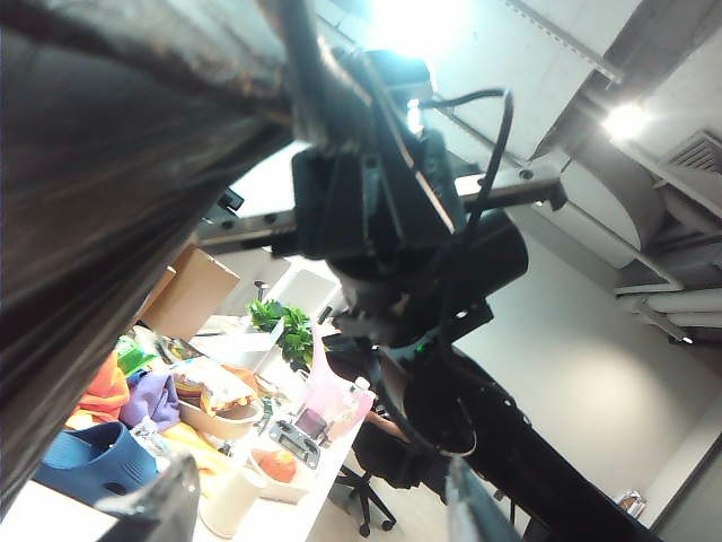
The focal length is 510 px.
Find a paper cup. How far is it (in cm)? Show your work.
Pixel: (223, 510)
Endpoints: (217, 491), (247, 510)
Span in pixels = √((247 - 217)² + (510 - 491)²) = 36 px
Actual span ≈ 6.0 cm
Distance = focal length × actual span / span in pixels = 510 × 6.0 / 36 = 85.0 cm
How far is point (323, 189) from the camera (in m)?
0.218
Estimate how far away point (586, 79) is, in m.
2.837
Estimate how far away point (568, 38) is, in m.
2.616
